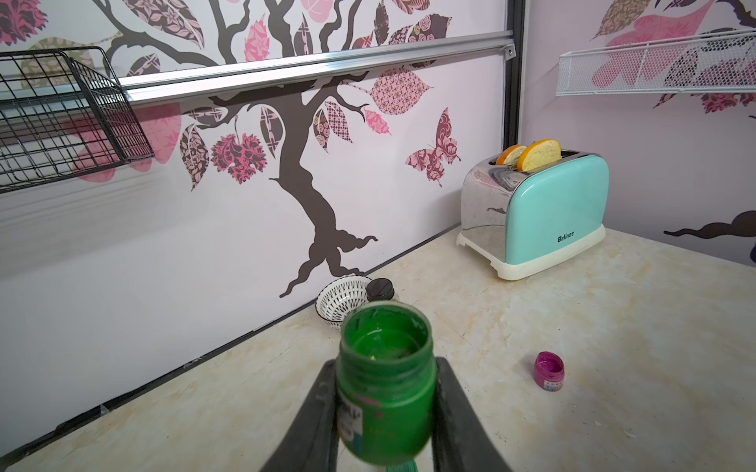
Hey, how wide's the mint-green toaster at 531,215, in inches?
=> It's about 7.5 inches across.
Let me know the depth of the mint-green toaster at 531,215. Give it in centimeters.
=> The depth is 47.1 centimeters.
